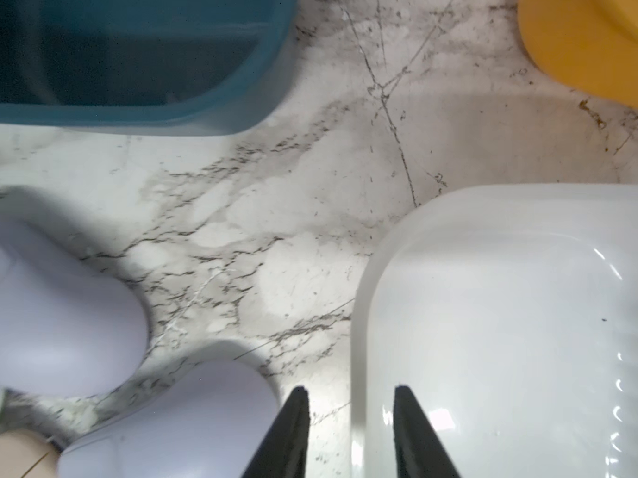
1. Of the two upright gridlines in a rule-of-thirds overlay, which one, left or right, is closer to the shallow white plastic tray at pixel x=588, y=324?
right
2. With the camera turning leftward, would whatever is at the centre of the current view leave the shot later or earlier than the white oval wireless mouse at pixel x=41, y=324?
earlier
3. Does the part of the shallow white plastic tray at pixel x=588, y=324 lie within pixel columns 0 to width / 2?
no
